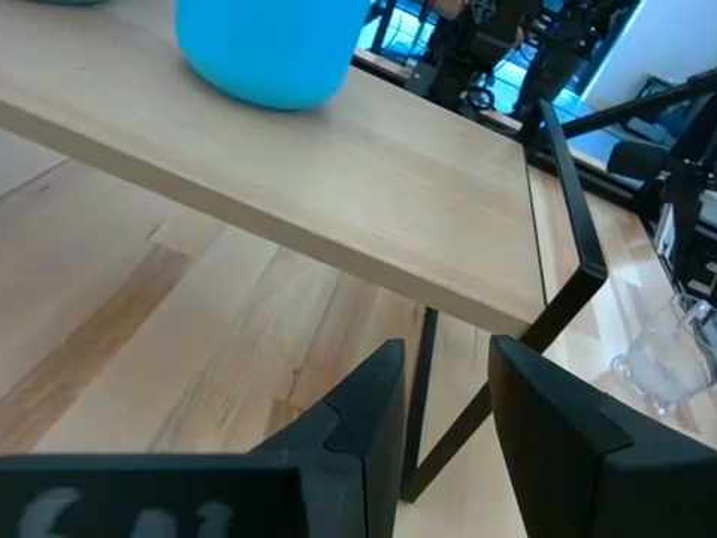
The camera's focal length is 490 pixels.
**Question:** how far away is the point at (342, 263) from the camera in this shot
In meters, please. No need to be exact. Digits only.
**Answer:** 0.18

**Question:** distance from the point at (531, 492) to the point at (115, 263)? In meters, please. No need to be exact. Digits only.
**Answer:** 0.32

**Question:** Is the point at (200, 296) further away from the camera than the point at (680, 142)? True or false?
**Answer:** false

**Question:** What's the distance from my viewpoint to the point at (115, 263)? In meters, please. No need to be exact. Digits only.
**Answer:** 0.33

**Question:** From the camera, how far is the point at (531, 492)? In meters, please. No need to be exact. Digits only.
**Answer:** 0.08

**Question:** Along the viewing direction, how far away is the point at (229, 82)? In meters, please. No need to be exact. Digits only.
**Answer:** 0.23

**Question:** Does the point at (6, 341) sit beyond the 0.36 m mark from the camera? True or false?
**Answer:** false

